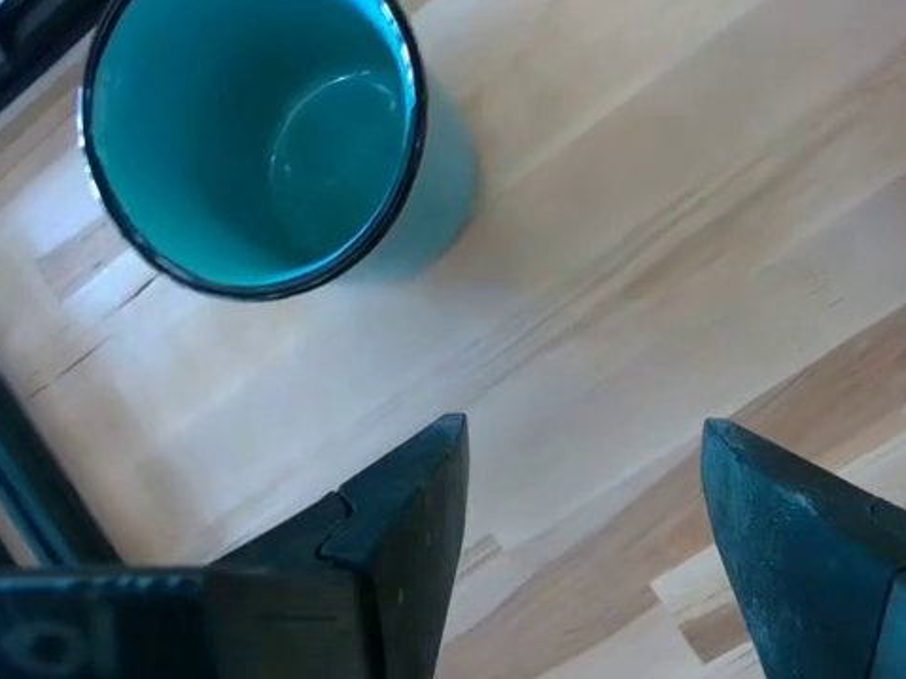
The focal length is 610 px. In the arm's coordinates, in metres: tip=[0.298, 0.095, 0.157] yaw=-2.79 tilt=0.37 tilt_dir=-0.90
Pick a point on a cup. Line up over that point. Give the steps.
Cup: pixel (254, 144)
Going straight down, the gripper lands at: (608, 389)
Gap right in the picture ~ -0.146 m
Gap up in the picture ~ 0.105 m
Picture right, in the arm's axes = (cos(yaw), sin(yaw)) = (cos(-2.79), sin(-2.79)) = (-0.939, -0.344)
Picture up, in the arm's axes = (-sin(yaw), cos(yaw)) = (0.344, -0.939)
Move = gap right * picture right + gap up * picture up = -0.146 * (-0.939, -0.344) + 0.105 * (0.344, -0.939) = (0.173, -0.048) m
Goal = tip + move = (0.298, 0.095) + (0.173, -0.048) = (0.471, 0.047) m
Length of the move = sqrt(0.173**2 + (-0.048)**2) = 0.180 m
Lined up before moving (within 0.02 m)? 0.180 >= 0.02, so no
